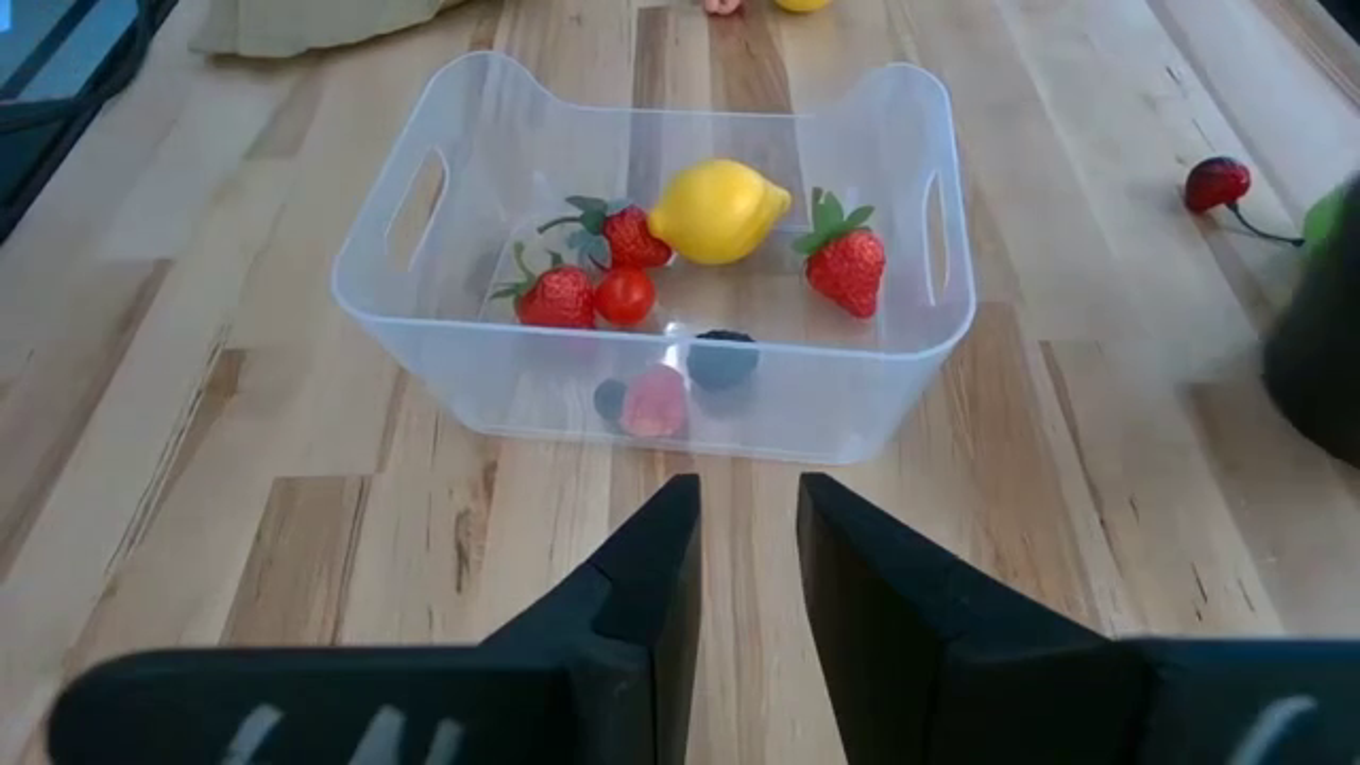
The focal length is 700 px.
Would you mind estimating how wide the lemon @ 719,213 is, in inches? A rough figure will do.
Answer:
2
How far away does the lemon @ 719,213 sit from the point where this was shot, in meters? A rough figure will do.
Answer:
0.28
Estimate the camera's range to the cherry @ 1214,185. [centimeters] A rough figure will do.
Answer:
32
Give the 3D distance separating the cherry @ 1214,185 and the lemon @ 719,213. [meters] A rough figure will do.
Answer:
0.23
